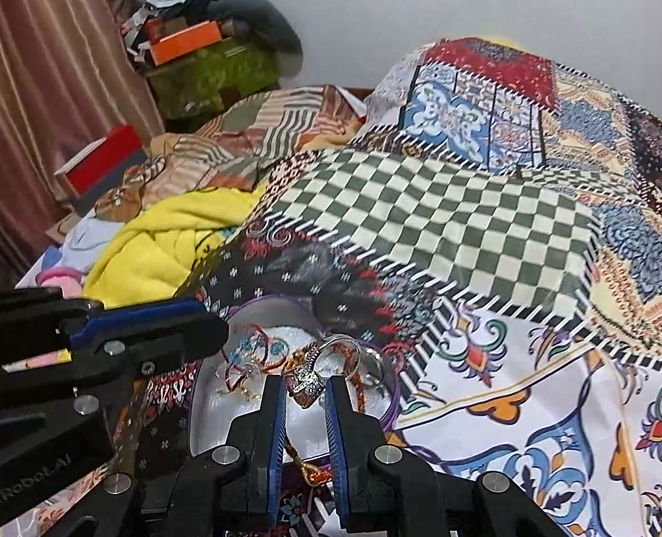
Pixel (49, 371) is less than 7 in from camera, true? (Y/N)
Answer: Y
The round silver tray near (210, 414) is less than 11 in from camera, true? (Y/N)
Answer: Y
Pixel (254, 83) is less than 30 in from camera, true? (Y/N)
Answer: N
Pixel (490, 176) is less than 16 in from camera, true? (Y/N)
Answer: Y
